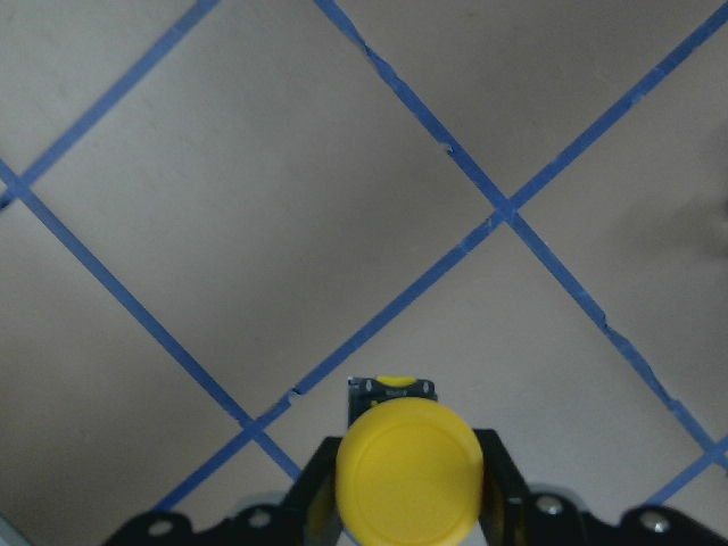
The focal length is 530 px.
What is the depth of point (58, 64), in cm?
35.8
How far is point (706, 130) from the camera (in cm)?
35.8
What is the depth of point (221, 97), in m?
0.360
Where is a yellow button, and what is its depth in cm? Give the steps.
Pixel: (411, 457)
Edge pixels: (337, 472), (482, 472)
Size in pixels = 482 - 337 = 145 px
Real size ≈ 3.8 cm
Distance from the camera = focal length × real size / size in pixels = 530 × 3.8 / 145 = 13.9 cm
